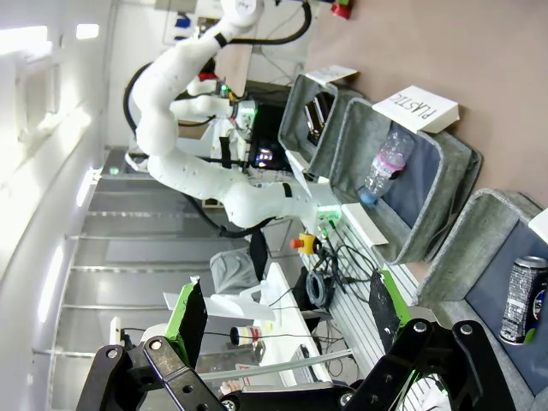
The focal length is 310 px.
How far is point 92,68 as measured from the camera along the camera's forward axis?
3.577 metres

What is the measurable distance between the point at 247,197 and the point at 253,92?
1.385 meters

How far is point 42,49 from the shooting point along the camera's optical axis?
1.961 m

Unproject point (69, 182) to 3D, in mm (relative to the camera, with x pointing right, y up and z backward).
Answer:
(-2486, 353, -3236)

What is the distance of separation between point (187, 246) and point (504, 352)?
3.945 m

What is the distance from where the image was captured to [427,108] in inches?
17.69

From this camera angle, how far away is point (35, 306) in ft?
7.121

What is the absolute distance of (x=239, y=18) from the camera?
2.270ft

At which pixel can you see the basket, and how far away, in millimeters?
[479,248], 391 millimeters

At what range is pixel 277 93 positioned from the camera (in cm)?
216.3

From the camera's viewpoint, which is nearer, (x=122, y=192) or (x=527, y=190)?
(x=527, y=190)

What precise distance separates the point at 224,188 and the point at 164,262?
3.059 metres

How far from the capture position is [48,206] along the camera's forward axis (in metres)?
2.616

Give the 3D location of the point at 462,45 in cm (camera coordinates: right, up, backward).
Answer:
(32.8, 29.0, -42.2)

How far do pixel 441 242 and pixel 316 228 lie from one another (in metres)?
0.628

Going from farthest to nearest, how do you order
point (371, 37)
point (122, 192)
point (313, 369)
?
1. point (122, 192)
2. point (313, 369)
3. point (371, 37)

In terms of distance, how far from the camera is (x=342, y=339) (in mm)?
1034

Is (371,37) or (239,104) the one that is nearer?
(371,37)
